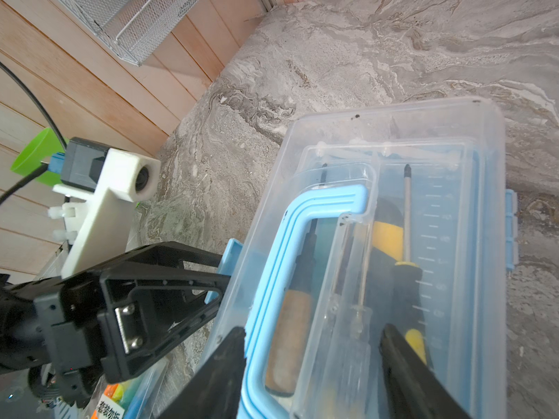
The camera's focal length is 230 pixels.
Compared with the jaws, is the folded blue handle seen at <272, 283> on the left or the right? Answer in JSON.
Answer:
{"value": "left"}
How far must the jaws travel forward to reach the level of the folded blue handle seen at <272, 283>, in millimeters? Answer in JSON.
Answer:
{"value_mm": 40}
